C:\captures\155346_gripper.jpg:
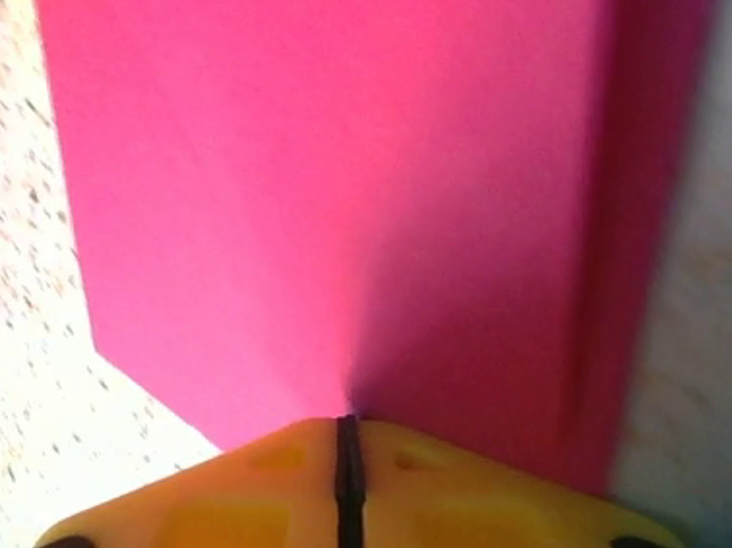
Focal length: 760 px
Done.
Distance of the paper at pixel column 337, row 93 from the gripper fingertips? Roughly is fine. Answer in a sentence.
The Euclidean distance from the gripper fingertips to the paper at pixel column 337, row 93 is 0.05 metres.
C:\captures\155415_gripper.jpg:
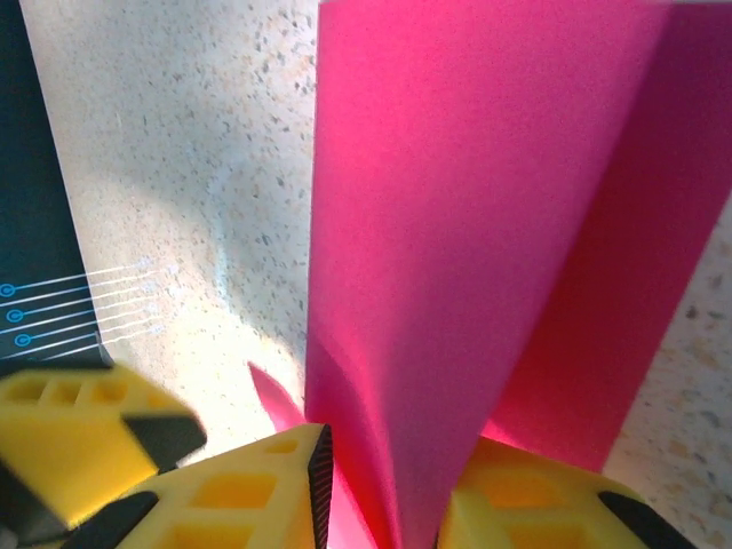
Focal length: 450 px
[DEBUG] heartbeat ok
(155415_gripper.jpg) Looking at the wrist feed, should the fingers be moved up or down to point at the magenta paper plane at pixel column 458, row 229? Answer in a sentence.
Going by the hand-eye camera, the hand must shift toward the magenta paper plane at pixel column 458, row 229 up.
